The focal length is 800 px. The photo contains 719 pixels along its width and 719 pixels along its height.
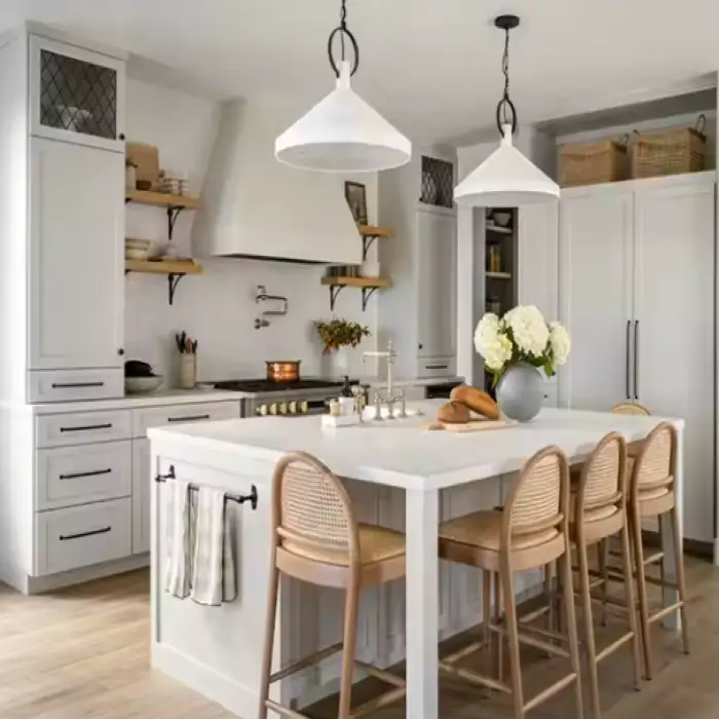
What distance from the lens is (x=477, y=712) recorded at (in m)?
2.71

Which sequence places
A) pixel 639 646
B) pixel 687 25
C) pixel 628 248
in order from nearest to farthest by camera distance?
pixel 639 646, pixel 687 25, pixel 628 248

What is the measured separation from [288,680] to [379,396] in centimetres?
131

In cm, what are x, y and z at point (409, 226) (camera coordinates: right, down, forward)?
(38, -103, 619)

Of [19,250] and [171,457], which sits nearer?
[171,457]

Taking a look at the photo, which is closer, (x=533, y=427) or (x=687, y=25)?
(x=533, y=427)

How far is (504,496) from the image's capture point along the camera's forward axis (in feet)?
11.3

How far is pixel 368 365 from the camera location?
20.8ft

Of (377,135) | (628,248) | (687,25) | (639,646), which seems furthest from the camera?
(628,248)

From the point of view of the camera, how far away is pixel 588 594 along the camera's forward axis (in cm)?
273

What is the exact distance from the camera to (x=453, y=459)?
238 cm

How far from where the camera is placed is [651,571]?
436cm

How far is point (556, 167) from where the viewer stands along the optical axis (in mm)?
5953

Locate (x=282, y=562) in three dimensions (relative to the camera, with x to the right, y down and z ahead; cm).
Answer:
(-23, 60, 237)

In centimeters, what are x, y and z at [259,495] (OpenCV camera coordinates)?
(-32, 44, 257)

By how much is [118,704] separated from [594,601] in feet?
7.13

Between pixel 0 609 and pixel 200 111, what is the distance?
3.21 m

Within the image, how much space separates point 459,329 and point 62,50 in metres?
3.69

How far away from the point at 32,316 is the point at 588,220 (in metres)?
3.47

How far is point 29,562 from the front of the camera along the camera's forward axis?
3912mm

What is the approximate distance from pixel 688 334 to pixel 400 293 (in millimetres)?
2241

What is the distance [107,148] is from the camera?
4.22 metres
